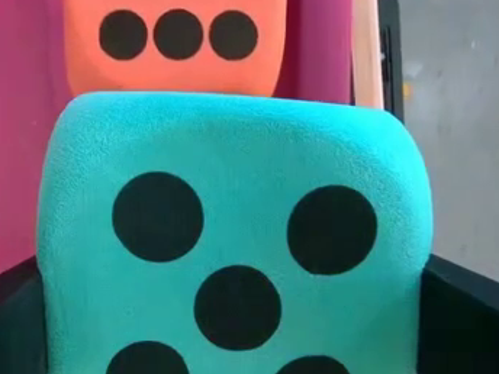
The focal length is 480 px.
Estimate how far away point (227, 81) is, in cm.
16.5
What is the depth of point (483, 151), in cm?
107.9
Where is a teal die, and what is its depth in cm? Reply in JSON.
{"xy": [234, 276], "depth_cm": 8.9}
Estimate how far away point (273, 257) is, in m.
0.089
